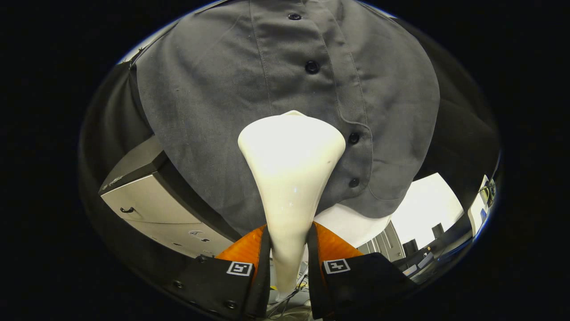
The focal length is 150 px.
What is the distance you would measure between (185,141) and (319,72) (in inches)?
6.63

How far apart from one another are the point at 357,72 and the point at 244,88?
0.125 meters

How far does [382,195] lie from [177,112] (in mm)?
331

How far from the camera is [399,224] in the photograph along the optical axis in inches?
18.20

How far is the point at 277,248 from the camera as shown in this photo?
0.115 m

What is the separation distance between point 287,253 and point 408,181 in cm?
24.0

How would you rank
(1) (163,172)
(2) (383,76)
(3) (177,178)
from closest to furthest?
(2) (383,76) → (1) (163,172) → (3) (177,178)

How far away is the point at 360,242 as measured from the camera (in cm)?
32.1

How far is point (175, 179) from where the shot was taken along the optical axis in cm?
17.9

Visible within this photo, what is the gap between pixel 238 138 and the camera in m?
0.155

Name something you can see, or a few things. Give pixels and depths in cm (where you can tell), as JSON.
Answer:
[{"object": "grey button-up shirt", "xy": [213, 111], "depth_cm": 13.2}, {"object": "light metal cabinet", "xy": [151, 205]}, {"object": "white garment steamer", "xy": [291, 178], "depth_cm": 12.4}, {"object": "white panel", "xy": [423, 209]}]

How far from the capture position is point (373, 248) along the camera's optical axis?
58.1cm

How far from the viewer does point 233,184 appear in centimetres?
17.7

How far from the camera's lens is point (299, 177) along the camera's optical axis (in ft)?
0.411

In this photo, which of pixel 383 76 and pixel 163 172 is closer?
pixel 383 76

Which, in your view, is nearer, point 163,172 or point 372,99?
point 372,99

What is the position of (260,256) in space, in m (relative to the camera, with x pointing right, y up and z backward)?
(-0.020, -0.071, -0.082)

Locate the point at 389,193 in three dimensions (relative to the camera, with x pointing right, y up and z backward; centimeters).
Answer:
(18.1, -5.5, -21.1)
